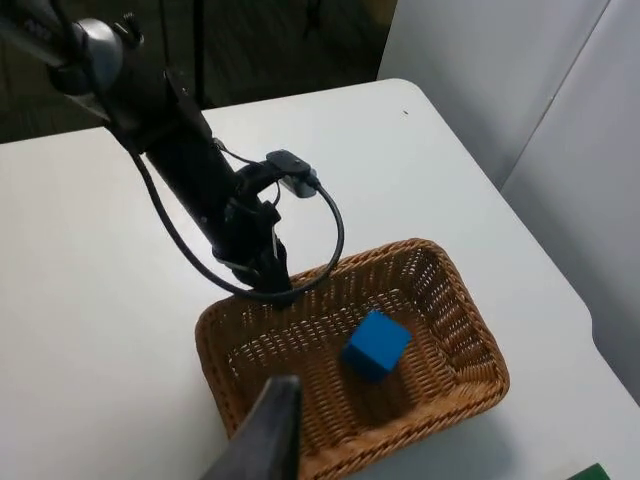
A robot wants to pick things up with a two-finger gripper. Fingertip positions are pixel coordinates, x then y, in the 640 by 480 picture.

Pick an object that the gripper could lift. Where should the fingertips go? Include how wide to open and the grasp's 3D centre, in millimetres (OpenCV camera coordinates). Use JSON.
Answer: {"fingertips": [[346, 331], [403, 372]], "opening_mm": 75, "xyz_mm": [61, 104, 669]}

